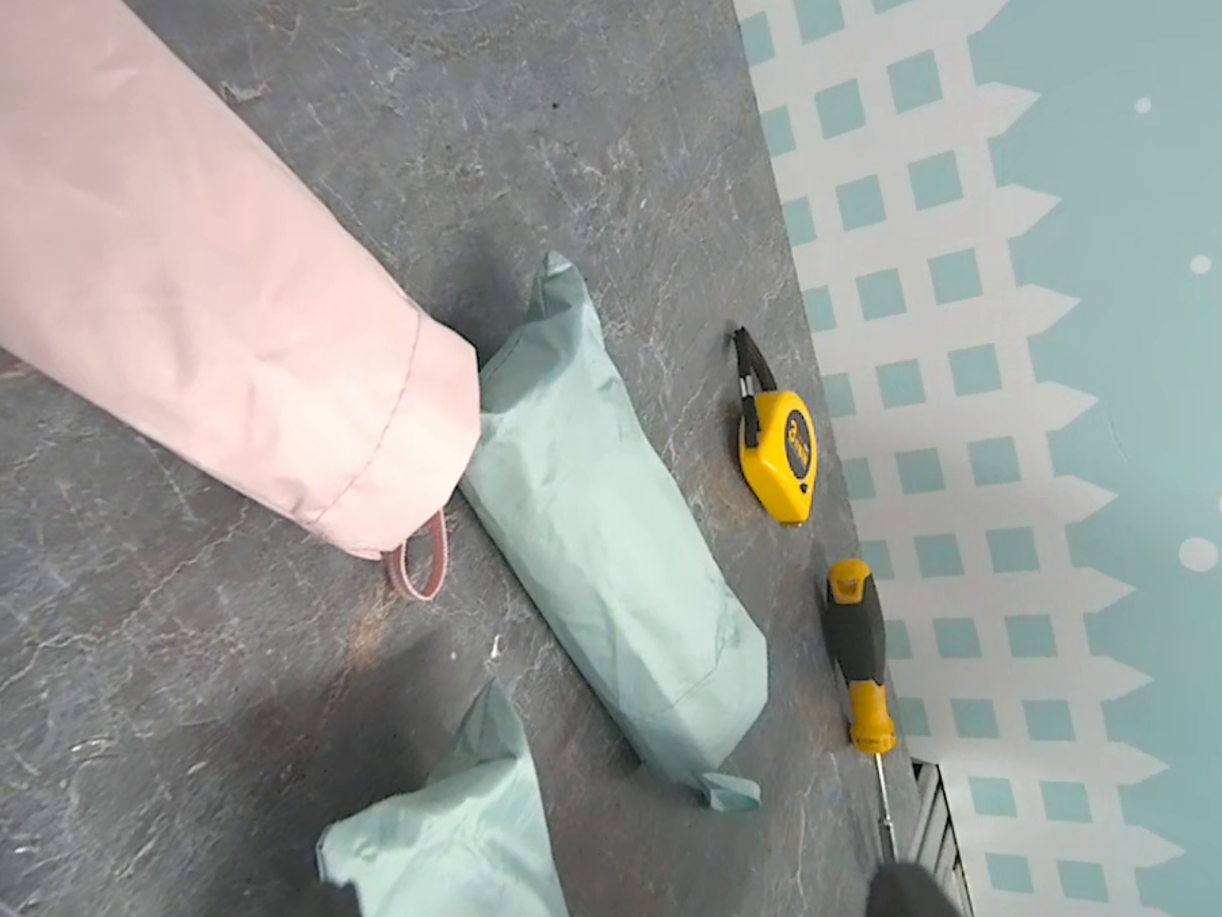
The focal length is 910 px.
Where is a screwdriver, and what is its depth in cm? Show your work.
Pixel: (851, 603)
Opposite edges: (841, 561), (895, 832)
Apparent size = sqrt((895 - 841)^2 + (832 - 561)^2) = 276 px
True size ≈ 17.7 cm
Depth = focal length * true size / apparent size = 910 * 17.7 / 276 = 58.4 cm
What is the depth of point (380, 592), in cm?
25.7
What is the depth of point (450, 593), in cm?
28.1
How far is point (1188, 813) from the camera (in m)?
0.616
